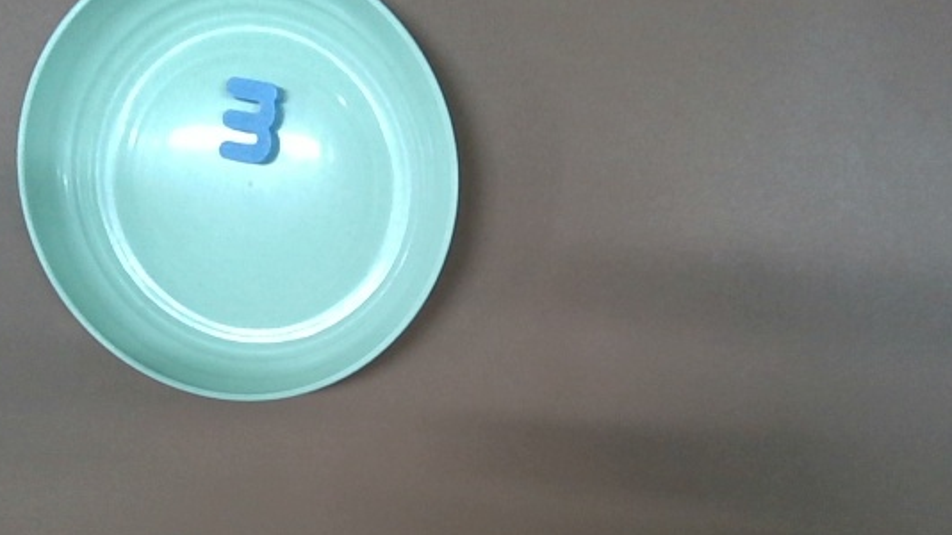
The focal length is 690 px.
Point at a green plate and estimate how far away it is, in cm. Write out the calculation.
Position in the image: (238, 150)
Edges: (18, 169), (457, 169)
Apparent span = 457 - 18 = 439 px
True span ≈ 19.8 cm
Depth = focal length * true span / apparent span = 690 * 19.8 / 439 = 31.1 cm
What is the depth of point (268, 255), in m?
0.331
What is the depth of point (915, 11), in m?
0.298
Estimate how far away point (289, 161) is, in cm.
32.1
